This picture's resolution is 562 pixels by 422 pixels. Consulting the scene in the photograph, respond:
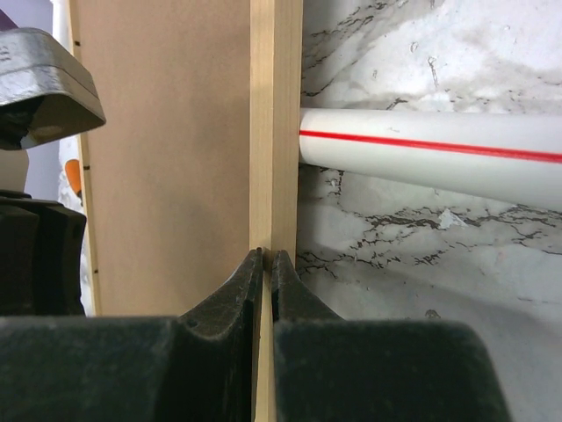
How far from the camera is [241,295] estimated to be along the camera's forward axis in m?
0.095

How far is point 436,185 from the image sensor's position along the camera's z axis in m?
0.112

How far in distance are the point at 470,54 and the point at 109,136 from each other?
0.970ft

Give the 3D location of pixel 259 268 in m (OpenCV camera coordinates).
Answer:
(-0.009, 0.020, 0.123)

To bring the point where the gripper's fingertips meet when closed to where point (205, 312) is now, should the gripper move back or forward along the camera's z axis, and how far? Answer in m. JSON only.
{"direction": "back", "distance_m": 0.065}

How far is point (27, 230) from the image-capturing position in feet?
0.401

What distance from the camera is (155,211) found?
0.254m

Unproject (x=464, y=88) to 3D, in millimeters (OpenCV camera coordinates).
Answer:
(65, -45, 122)

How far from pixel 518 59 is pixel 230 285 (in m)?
0.117

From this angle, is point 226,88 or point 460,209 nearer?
point 460,209

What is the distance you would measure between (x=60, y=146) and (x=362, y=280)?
694 millimetres

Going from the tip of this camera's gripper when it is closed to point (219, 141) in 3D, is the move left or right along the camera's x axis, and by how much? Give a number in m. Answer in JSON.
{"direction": "left", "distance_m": 0.029}

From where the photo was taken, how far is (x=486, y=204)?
118 millimetres

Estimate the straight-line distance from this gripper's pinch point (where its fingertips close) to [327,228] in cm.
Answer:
3.7

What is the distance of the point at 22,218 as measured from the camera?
0.390 feet

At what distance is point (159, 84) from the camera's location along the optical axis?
234 mm

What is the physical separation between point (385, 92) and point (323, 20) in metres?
0.055

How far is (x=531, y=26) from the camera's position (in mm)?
107

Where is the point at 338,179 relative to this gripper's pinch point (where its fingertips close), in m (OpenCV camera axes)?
(0.032, -0.036, 0.015)

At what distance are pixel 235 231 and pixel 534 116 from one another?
0.134 metres

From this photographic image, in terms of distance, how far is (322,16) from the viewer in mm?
169

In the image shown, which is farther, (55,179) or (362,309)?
(55,179)

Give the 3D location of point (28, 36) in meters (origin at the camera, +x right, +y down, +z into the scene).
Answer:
(-0.088, -0.061, 0.117)

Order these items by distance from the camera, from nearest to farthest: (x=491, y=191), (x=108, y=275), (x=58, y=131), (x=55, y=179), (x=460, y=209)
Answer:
(x=491, y=191), (x=460, y=209), (x=58, y=131), (x=108, y=275), (x=55, y=179)

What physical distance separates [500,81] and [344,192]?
0.074 m

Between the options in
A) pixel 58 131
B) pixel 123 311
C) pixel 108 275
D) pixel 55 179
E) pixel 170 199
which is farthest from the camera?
pixel 55 179
